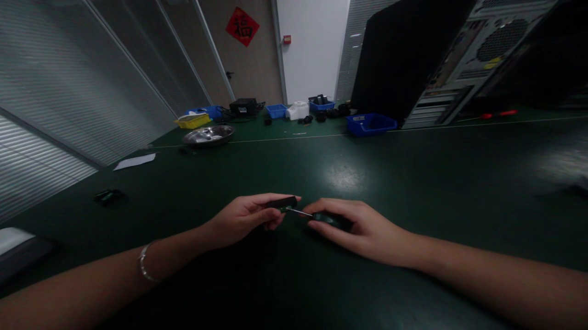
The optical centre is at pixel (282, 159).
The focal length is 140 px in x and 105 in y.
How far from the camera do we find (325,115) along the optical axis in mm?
674

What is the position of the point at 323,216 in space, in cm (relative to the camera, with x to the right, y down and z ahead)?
(5.6, 10.3, 19.4)

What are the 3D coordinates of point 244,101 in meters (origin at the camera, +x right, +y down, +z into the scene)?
(-0.223, -0.452, 0.836)

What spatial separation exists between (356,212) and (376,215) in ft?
0.08

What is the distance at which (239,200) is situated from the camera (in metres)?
0.20

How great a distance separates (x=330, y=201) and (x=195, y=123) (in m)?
0.84

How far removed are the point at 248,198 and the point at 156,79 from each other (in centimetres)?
260.9

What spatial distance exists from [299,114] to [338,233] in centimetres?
66.8

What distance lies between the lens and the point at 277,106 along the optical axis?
0.84m

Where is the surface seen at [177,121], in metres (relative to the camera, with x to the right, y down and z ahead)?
(-0.542, -0.260, 0.735)

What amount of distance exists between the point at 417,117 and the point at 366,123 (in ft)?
0.49

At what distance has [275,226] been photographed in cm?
20.3

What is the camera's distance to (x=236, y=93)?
2.77 m

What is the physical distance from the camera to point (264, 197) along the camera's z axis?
0.21m

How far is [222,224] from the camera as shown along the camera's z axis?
0.617ft

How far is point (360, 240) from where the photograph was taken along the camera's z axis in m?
0.15

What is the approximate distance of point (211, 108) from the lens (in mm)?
916
